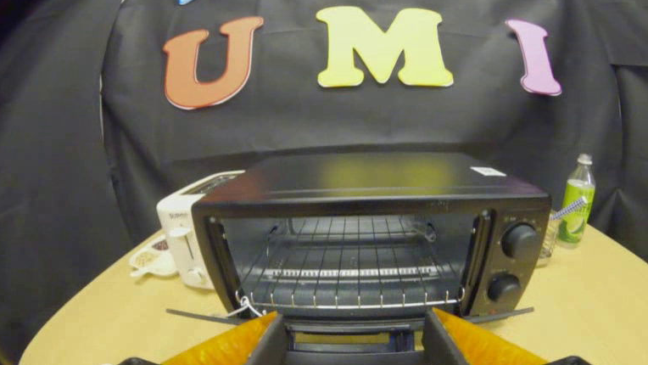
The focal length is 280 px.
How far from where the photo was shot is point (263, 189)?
249mm

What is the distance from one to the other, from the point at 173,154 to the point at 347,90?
1.612 ft

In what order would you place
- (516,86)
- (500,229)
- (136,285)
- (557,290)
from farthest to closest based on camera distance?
(516,86)
(136,285)
(557,290)
(500,229)

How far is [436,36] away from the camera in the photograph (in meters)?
0.607

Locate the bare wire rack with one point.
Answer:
[350,275]

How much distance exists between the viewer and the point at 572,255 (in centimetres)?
32.5

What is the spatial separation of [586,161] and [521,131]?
0.306 m

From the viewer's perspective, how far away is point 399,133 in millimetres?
617

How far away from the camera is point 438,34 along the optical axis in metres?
0.607

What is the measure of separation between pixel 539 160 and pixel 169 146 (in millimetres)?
1021

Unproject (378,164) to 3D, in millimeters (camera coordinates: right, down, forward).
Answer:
(65, -26, 330)

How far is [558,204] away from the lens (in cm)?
61.2

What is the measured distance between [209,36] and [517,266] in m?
0.889

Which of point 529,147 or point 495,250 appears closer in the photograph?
point 495,250

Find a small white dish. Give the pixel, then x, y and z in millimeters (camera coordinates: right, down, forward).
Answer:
[151, 260], at (-317, 144, 414)

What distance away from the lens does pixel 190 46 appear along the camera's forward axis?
0.648 metres

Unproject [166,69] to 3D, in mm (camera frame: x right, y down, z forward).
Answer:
(-470, -398, 660)

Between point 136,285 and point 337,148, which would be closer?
point 136,285

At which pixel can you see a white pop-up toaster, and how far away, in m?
(185, 233), 0.339 m

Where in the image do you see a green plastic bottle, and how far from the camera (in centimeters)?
[578, 203], 28.3 centimeters

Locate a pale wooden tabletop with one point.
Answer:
[622,309]

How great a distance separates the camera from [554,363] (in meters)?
0.049

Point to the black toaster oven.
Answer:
(367, 241)
